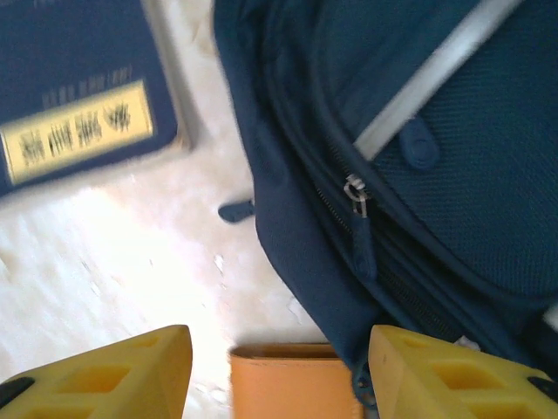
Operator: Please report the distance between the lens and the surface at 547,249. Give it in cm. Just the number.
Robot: 12.8
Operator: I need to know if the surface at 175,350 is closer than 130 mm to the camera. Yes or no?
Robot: yes
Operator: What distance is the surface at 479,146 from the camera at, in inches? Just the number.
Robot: 5.1
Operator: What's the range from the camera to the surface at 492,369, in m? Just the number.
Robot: 0.067
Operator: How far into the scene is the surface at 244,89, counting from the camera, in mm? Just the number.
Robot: 145
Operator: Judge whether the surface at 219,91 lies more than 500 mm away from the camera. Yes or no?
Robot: no
